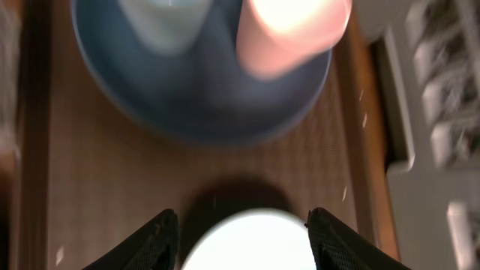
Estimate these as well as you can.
The straight-line distance between the gripper tips and the cup at 290,29 is 12.5 centimeters.
The move that takes the tool tip to the blue plate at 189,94, in its own frame, is 4.7 centimeters to the left, 0.9 centimeters up and 14.2 centimeters forward.
